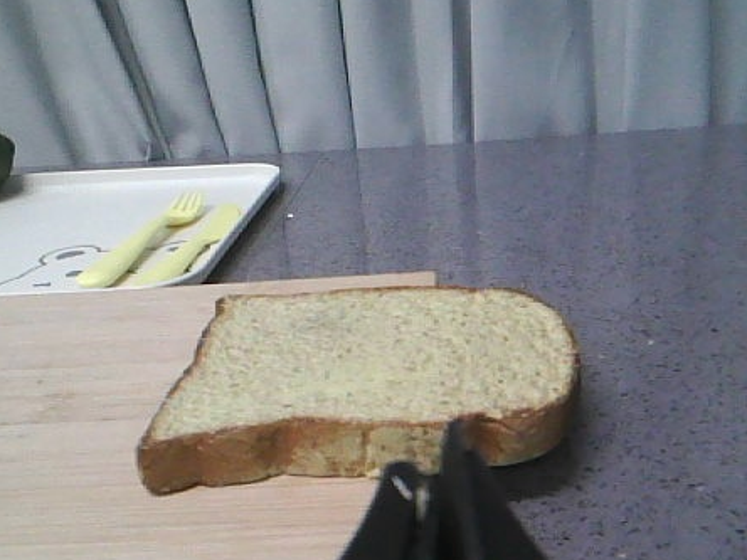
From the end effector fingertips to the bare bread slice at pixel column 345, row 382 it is 168 millimetres.
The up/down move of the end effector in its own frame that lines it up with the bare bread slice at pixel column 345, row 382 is 56 millimetres down.
